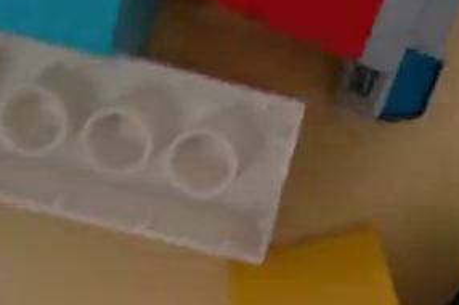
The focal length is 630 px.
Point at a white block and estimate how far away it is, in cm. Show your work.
Position in the image: (129, 145)
Opposite edges: (91, 222), (131, 58)
Span in pixels = sqrt((131 - 91)^2 + (222 - 58)^2) = 169 px
Physical span: about 3.2 cm
Distance from the camera = focal length * physical span / span in pixels = 630 * 3.2 / 169 = 11.9 cm
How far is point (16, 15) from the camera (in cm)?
9.4
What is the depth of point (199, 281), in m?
0.135
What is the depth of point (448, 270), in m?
0.136
